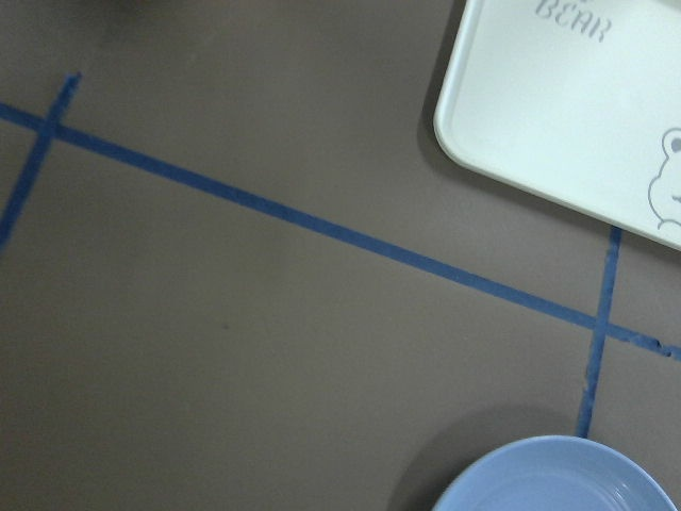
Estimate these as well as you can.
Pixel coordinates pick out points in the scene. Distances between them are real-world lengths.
Straight-line distance, the point at (125, 33) to the point at (140, 184): 10.7 centimeters.
From the lens, the point at (372, 89) is about 36.1 centimeters away.
In camera coordinates, the point at (351, 395) has a depth of 32.2 centimeters.
